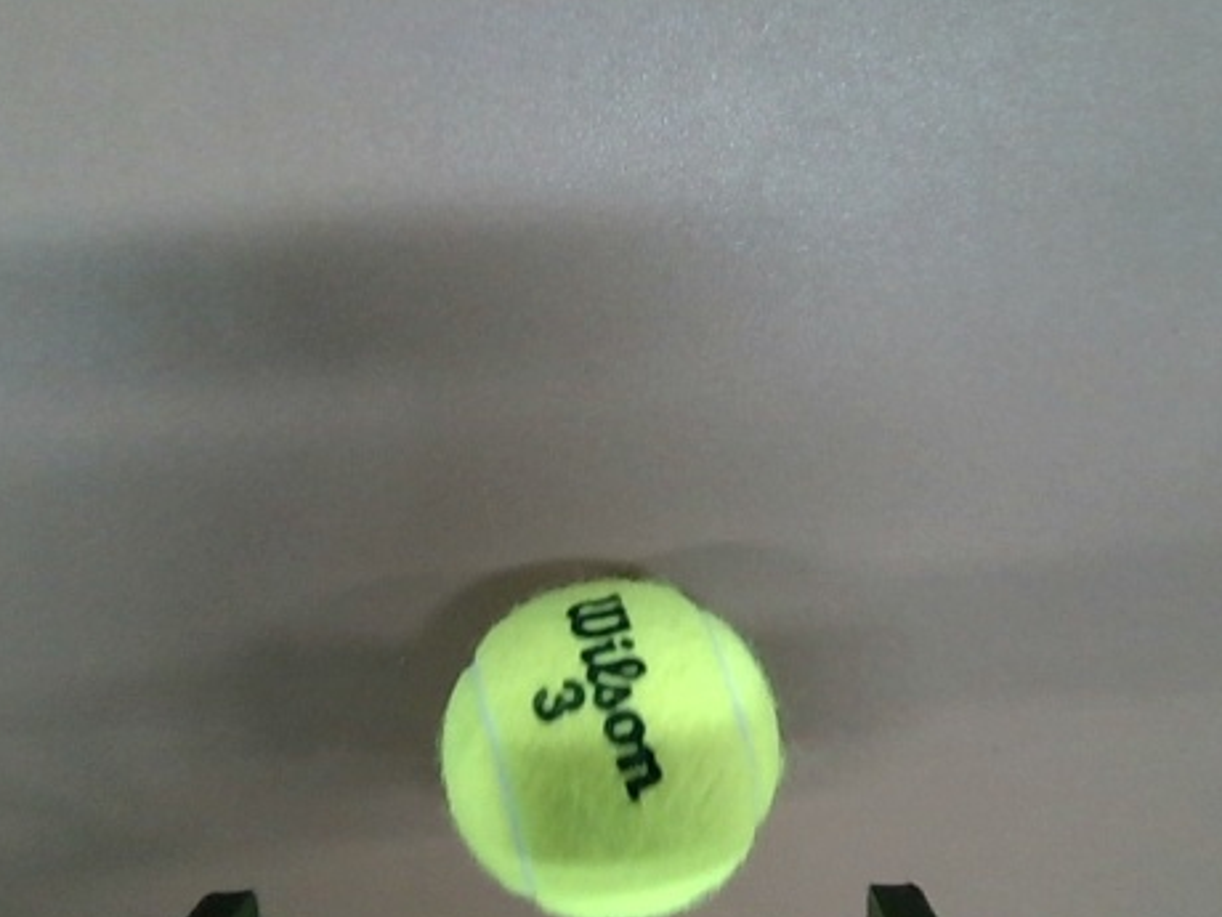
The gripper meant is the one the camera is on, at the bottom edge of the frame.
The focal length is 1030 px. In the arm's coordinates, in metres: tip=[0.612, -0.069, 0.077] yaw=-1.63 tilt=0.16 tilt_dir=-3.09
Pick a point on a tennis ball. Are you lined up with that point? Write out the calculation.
Tennis ball: at (612, 729)
Going straight down, the gripper lands at: (569, 832)
Error right in the image ~ 0.009 m
Error up in the image ~ 0.019 m
Image right, in the arm's axes = (cos(yaw), sin(yaw)) = (cos(-1.63), sin(-1.63)) = (-0.059, -0.998)
Image up, in the arm's axes = (-sin(yaw), cos(yaw)) = (0.998, -0.059)
Move = error right * image right + error up * image up = 0.009 * (-0.059, -0.998) + 0.019 * (0.998, -0.059) = (0.018, -0.010) m
Target = tip + move = (0.612, -0.069) + (0.018, -0.010) = (0.630, -0.079) m
Distance to move = sqrt(0.018**2 + (-0.010)**2) = 0.021 m
Lined up (within 0.02 m)? 0.021 >= 0.02, so no
